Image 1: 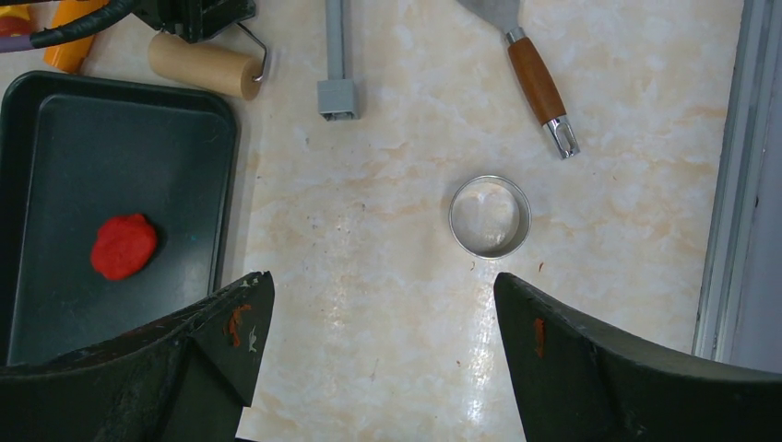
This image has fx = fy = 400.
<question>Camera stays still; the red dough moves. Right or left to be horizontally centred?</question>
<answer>Right</answer>
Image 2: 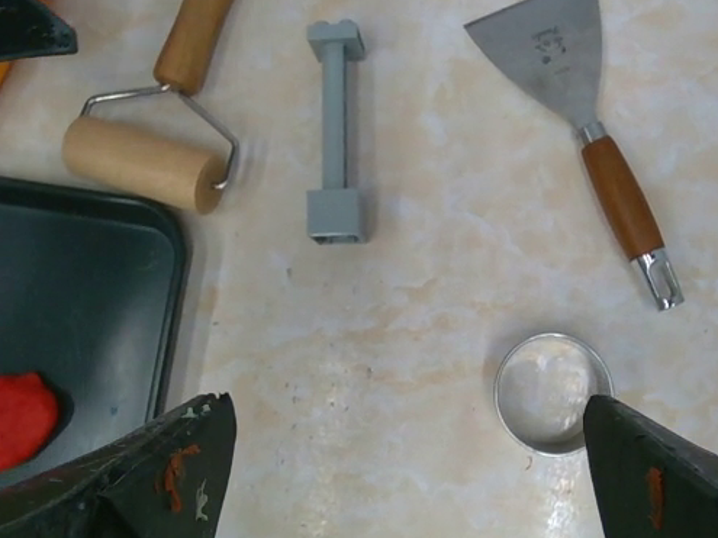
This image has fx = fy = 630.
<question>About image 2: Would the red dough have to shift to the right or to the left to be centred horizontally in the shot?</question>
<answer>Right</answer>
